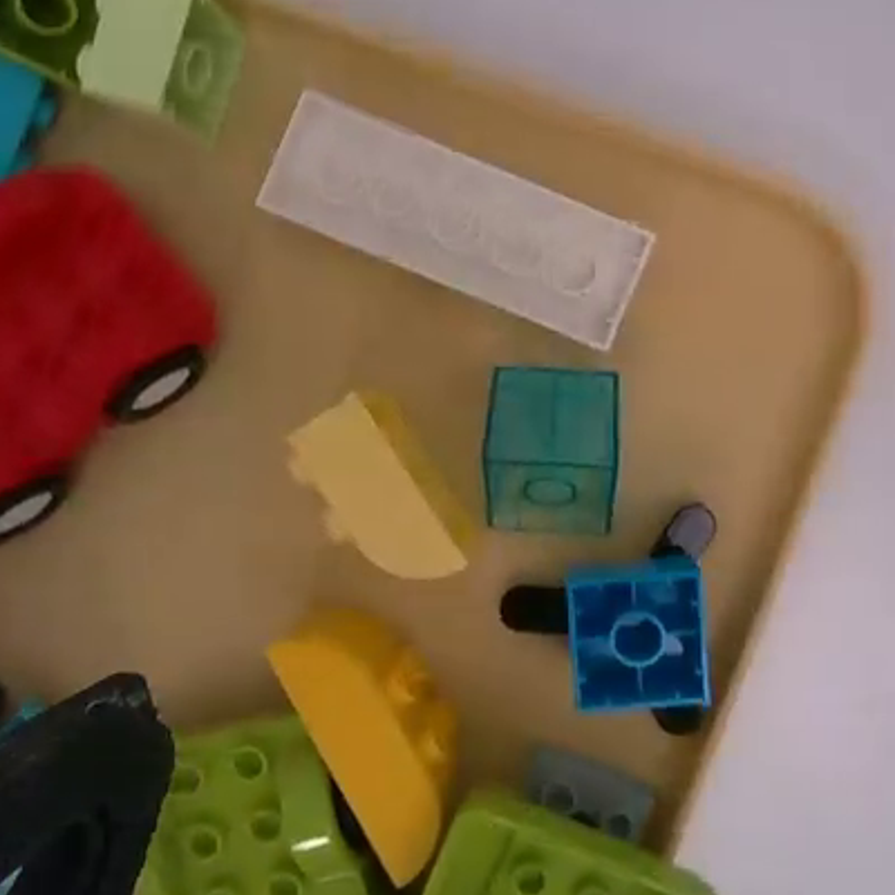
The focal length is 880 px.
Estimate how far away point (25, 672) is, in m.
0.238
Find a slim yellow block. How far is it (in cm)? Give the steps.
Location: (359, 683)
Edges: (329, 767), (446, 701)
Span in the image = sqrt((446 - 329)**2 + (767 - 701)**2) = 134 px
Real span ~ 3.3 cm
Depth = focal length * real span / span in the image = 880 * 3.3 / 134 = 21.7 cm
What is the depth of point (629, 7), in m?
0.229
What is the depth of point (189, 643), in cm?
23.7
